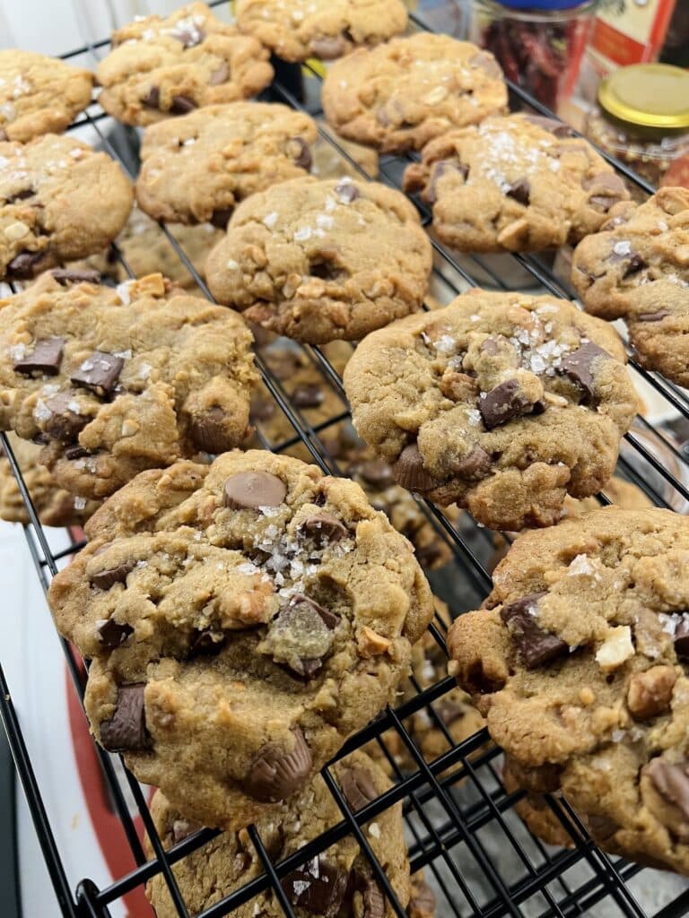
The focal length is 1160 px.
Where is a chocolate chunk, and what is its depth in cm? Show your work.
Position in the image: (279, 770)
Edge pixels: (250, 796), (306, 744)
Span in the image = √((306 - 250)² + (796 - 744)²) = 76 px
Actual span ≈ 1.7 cm
Depth = focal length × actual span / span in the image = 1160 × 1.7 / 76 = 25.9 cm
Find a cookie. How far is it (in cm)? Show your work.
Position in the image: (238, 626)
Edge pixels: (127, 764), (353, 486)
Span in the image = √((353 - 127)² + (764 - 486)²) = 358 px
Actual span ≈ 8.6 cm
Depth = focal length × actual span / span in the image = 1160 × 8.6 / 358 = 27.9 cm
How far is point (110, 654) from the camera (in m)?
0.28
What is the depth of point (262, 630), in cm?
27.9
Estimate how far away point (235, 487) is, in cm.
30.1
